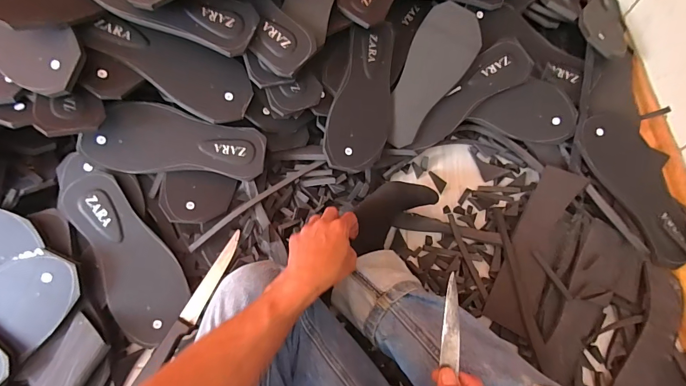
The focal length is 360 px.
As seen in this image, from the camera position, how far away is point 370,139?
0.559 meters

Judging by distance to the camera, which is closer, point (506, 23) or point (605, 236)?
point (605, 236)

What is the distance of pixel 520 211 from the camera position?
578mm

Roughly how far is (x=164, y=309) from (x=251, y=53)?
15.07 inches

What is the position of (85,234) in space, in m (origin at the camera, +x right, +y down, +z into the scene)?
(-0.350, 0.056, 0.486)

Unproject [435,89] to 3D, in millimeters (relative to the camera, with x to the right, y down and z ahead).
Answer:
(150, -168, 580)

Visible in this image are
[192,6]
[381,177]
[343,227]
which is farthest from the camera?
[381,177]

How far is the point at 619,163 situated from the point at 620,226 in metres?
0.113

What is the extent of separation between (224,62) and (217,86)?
37 mm

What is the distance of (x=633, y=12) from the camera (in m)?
0.681

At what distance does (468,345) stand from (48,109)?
591 mm

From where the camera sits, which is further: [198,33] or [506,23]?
[506,23]

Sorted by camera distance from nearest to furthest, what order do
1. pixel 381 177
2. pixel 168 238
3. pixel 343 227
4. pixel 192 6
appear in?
pixel 343 227
pixel 192 6
pixel 168 238
pixel 381 177

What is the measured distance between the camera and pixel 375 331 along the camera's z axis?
1.449 feet

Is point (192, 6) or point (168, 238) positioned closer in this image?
point (192, 6)

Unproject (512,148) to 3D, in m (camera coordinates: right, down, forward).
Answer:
(0.287, -0.076, 0.603)

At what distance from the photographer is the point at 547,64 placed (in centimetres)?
60.3

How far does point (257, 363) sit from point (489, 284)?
0.370 meters

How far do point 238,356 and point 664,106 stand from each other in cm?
76.2

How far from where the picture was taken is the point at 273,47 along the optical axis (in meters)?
0.506

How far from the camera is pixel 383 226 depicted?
20.69 inches

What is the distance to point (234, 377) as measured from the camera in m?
0.309

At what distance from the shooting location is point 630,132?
575 mm
